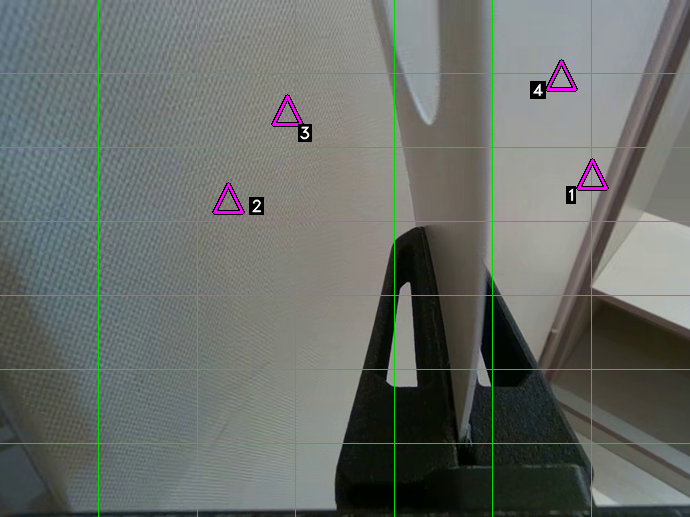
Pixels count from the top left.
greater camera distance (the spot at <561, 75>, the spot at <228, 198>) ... spot at <561, 75>
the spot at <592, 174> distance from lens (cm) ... 65.2
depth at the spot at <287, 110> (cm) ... 17.7
